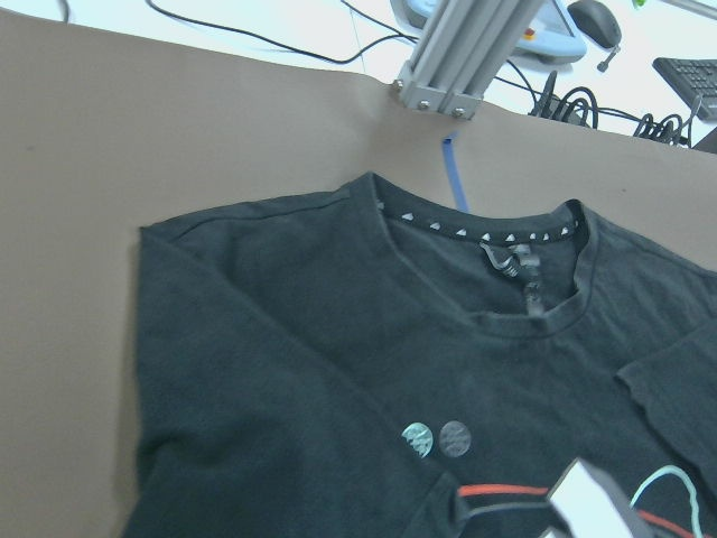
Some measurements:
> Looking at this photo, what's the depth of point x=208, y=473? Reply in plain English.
From the viewpoint of this photo, point x=208, y=473 is 224 mm away.
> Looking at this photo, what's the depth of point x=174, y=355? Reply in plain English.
From the viewpoint of this photo, point x=174, y=355 is 245 mm away.
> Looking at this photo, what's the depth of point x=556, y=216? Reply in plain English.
From the viewpoint of this photo, point x=556, y=216 is 407 mm away.
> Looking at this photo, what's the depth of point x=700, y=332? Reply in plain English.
From the viewpoint of this photo, point x=700, y=332 is 402 mm away.
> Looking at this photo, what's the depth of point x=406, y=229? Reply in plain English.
From the viewpoint of this photo, point x=406, y=229 is 352 mm away.
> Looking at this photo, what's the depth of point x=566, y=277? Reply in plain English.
From the viewpoint of this photo, point x=566, y=277 is 381 mm away.
